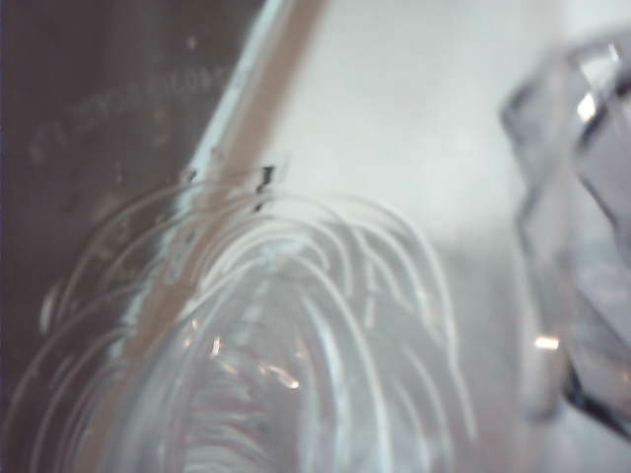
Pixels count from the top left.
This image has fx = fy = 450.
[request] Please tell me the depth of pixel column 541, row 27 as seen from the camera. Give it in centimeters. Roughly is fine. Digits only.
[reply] 24
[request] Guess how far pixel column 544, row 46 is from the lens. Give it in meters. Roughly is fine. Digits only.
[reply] 0.23
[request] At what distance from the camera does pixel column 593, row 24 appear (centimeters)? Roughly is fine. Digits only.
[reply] 22
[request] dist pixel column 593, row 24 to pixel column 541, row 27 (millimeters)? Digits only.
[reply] 28
